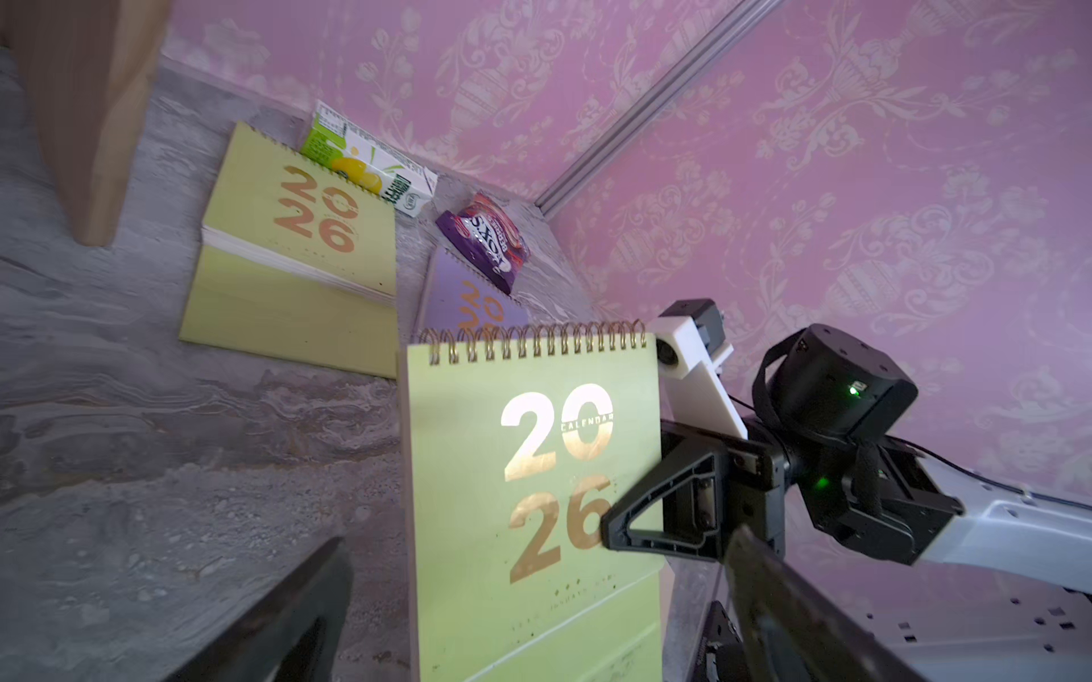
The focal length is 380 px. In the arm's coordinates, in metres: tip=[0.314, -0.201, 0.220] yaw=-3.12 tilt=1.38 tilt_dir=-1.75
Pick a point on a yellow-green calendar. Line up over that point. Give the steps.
Yellow-green calendar: at (529, 410)
Spot straight below the gripper: (248, 669)
Offset right in the image ≈ 0.028 m
Offset up in the image ≈ 0.072 m
Image right, in the arm's axes = (cos(yaw), sin(yaw)) = (cos(-3.12), sin(-3.12)) = (-1.000, -0.022)
Image up, in the arm's axes = (-sin(yaw), cos(yaw)) = (0.022, -1.000)
Move = offset right · image right + offset up · image up = 0.028 · (-1.000, -0.022) + 0.072 · (0.022, -1.000) = (-0.026, -0.073) m
Target = tip + move = (0.314, -0.201) + (-0.026, -0.073) = (0.288, -0.274) m
Distance to move = √((-0.026)² + (-0.073)²) = 0.077 m
Lined up before moving (within 0.02 m)? 0.077 ≥ 0.02, so no
